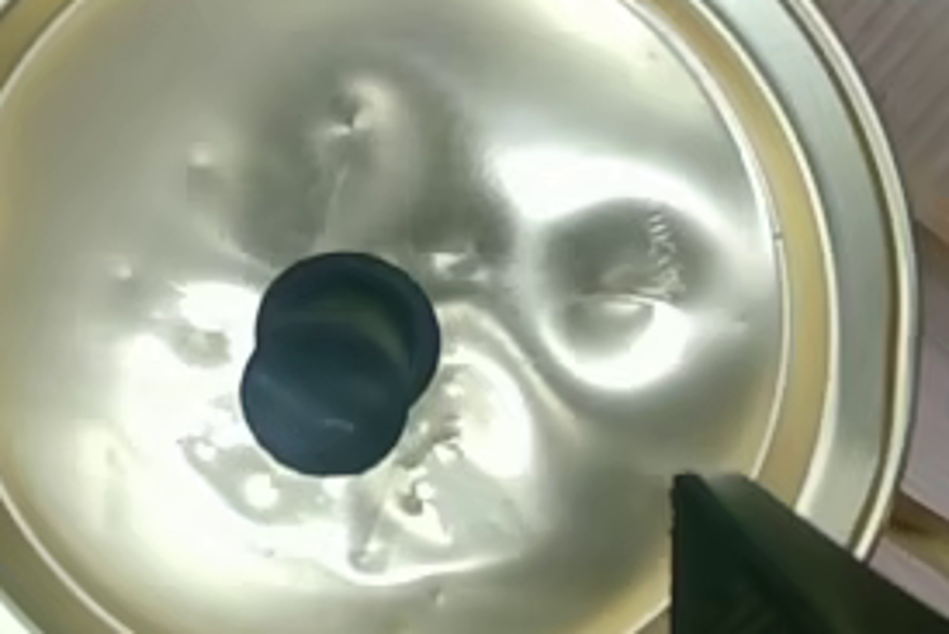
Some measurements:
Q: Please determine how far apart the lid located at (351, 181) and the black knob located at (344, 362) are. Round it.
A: 3 cm
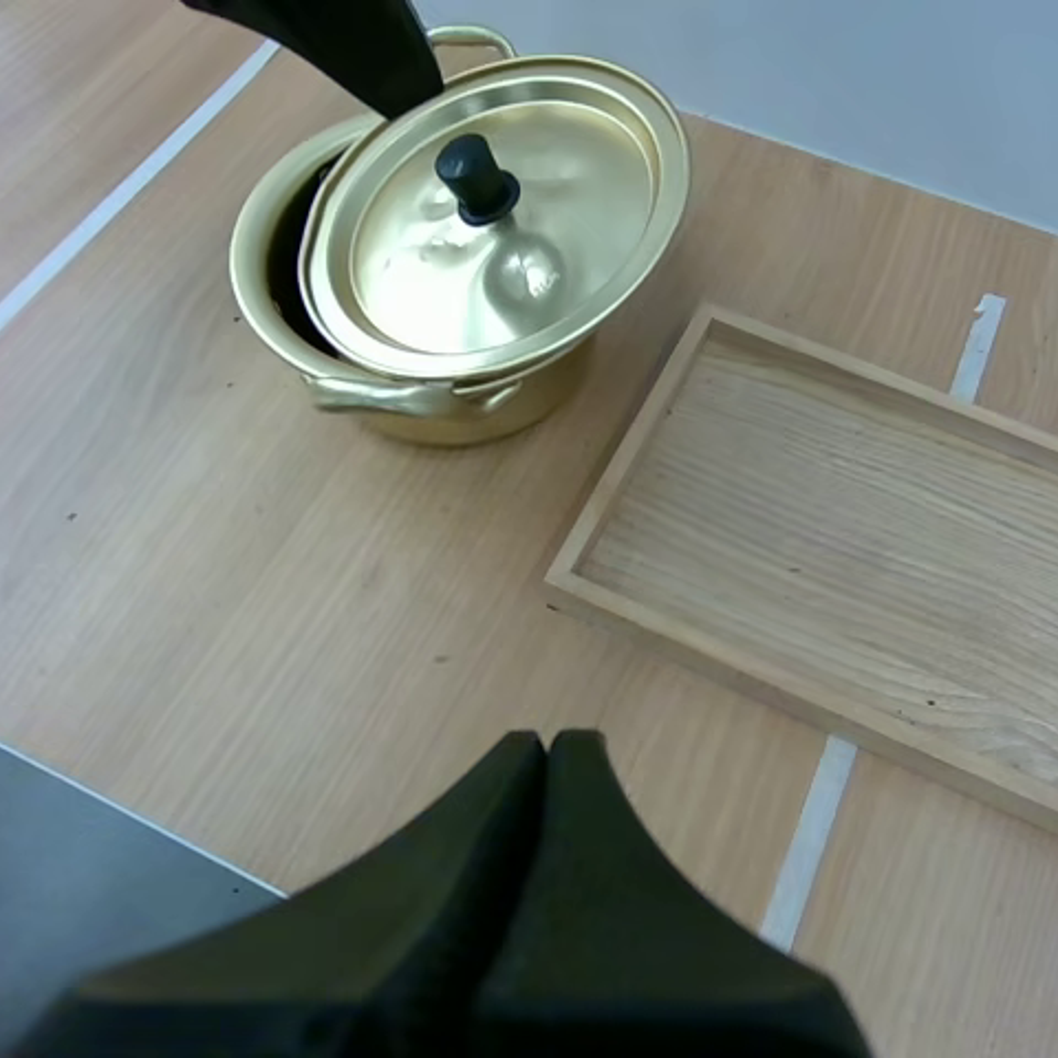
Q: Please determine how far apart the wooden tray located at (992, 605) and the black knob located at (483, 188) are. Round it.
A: 27 cm
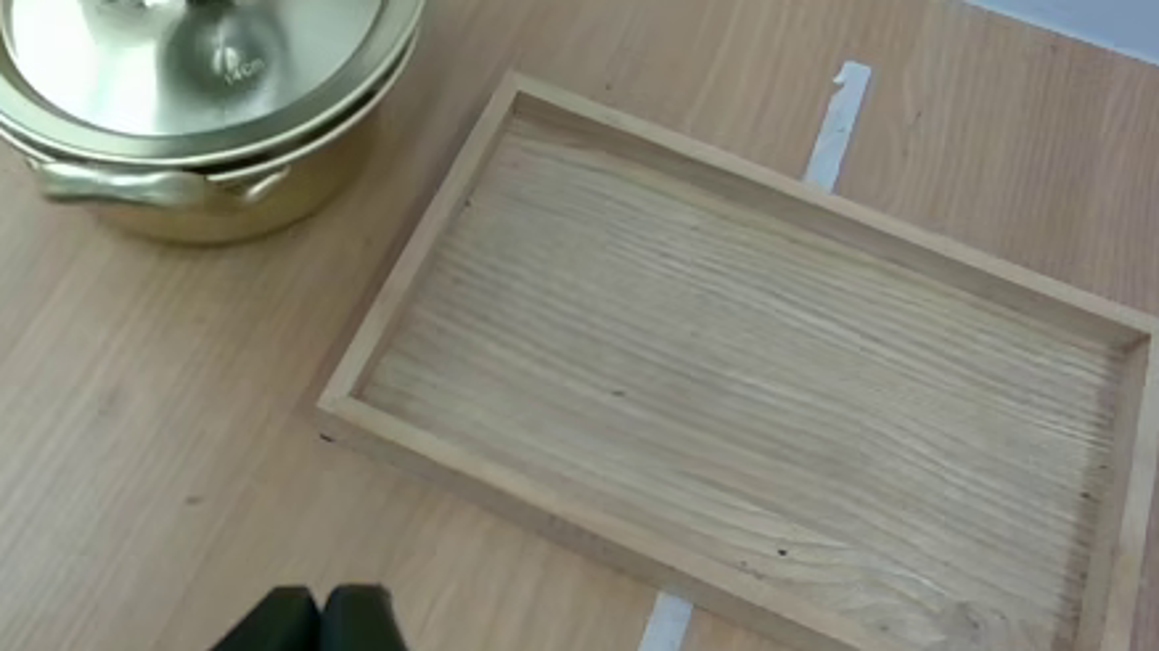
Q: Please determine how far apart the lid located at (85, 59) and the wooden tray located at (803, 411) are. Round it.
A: 27 cm
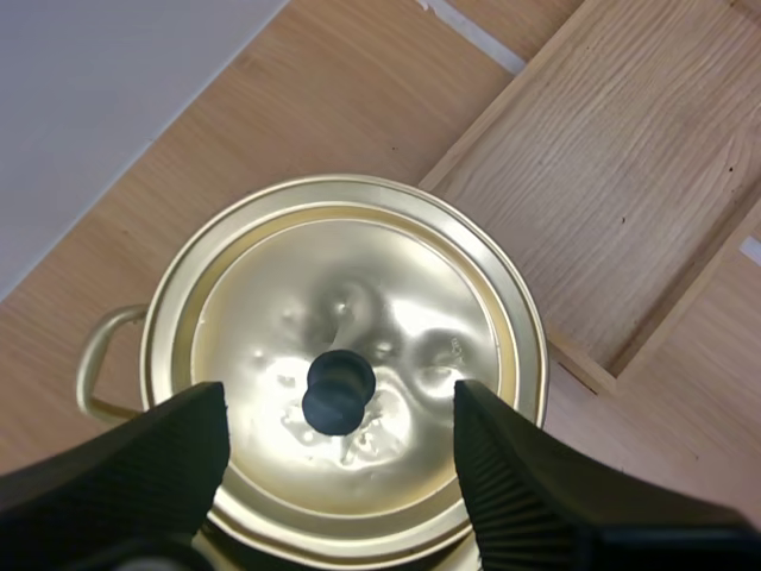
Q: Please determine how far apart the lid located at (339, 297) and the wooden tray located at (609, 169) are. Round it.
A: 19 cm
